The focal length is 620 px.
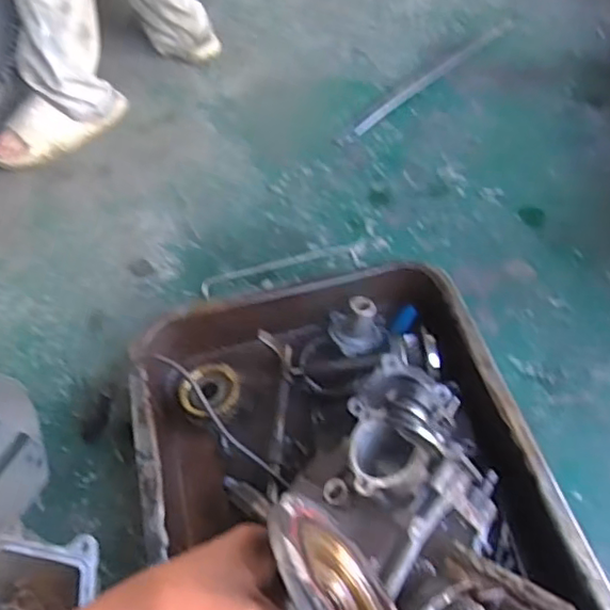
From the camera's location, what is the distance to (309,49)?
1332mm

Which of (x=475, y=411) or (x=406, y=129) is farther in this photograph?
(x=406, y=129)

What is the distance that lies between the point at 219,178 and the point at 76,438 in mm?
532

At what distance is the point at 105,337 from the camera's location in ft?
3.06

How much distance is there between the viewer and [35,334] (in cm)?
95.0

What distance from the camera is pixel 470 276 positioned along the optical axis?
0.99 m

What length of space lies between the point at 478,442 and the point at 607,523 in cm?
18.2

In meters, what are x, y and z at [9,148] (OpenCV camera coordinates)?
(-0.555, -0.293, 1.159)

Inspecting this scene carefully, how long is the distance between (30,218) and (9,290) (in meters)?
0.16

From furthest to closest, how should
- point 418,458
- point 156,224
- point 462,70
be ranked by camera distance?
1. point 462,70
2. point 156,224
3. point 418,458

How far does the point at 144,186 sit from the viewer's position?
1123mm

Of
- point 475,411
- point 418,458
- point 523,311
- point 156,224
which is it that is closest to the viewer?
point 418,458

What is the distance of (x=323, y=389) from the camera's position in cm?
84.2

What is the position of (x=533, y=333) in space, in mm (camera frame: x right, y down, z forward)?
(343, 42, 928)

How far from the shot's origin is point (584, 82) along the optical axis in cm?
115.6

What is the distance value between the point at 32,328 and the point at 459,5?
113.4 centimetres

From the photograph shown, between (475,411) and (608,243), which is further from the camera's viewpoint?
(608,243)

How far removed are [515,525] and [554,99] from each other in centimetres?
81.0

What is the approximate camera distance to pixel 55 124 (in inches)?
45.19

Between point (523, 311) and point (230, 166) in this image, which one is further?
point (230, 166)

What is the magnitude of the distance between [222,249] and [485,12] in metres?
0.84

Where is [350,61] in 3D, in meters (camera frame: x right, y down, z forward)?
(0.095, -0.512, 1.301)

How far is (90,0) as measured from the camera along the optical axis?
3.423ft
